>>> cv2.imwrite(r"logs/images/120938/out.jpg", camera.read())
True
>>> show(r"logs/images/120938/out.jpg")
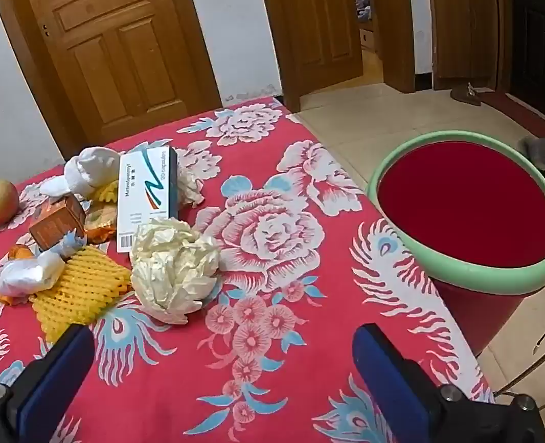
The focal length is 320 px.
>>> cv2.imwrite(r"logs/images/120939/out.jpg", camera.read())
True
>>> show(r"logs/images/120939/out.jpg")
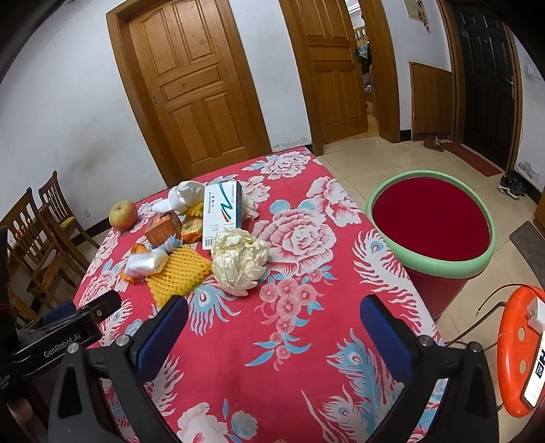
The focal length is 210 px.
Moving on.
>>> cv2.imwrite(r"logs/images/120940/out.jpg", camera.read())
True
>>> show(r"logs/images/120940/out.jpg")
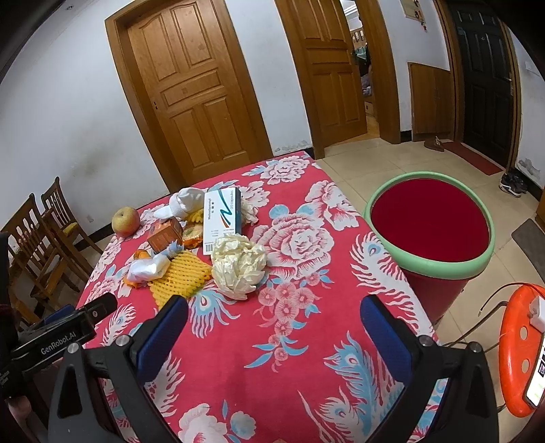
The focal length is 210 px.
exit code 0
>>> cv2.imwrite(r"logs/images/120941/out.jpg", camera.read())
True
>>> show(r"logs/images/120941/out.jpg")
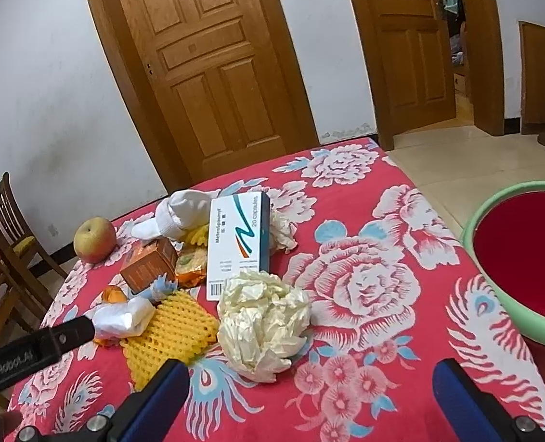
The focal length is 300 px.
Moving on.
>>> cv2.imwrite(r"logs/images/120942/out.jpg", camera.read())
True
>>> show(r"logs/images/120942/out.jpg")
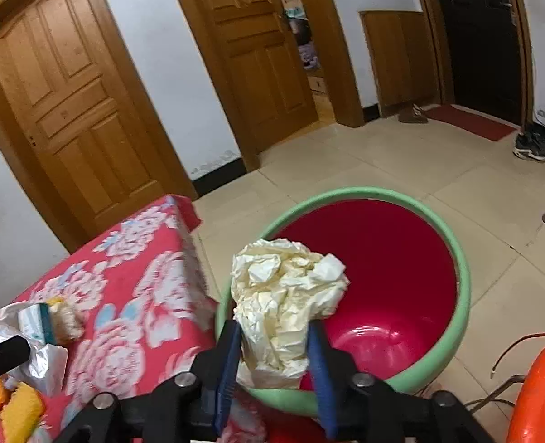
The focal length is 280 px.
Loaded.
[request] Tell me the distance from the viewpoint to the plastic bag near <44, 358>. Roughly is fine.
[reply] 18 cm
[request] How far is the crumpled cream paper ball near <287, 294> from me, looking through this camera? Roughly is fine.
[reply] 12 cm
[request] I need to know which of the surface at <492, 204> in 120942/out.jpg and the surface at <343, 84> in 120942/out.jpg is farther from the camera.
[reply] the surface at <343, 84> in 120942/out.jpg
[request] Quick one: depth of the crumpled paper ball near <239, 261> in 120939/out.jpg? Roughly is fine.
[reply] 21 cm
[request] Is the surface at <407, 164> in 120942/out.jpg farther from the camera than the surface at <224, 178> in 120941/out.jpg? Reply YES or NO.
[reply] YES
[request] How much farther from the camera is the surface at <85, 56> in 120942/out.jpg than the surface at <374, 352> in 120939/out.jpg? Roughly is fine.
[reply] 107 cm
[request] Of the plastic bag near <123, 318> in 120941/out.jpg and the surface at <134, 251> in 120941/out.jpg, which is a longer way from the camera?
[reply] the surface at <134, 251> in 120941/out.jpg
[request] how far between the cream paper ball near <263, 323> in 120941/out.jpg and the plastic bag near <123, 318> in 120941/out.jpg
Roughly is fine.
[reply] 13 cm
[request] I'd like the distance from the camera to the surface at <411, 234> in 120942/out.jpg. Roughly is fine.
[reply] 28 cm
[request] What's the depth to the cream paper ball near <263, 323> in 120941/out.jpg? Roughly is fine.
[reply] 17 cm
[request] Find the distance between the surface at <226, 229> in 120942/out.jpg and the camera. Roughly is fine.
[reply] 137 cm
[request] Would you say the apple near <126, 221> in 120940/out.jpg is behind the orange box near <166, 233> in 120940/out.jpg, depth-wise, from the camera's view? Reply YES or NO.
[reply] YES
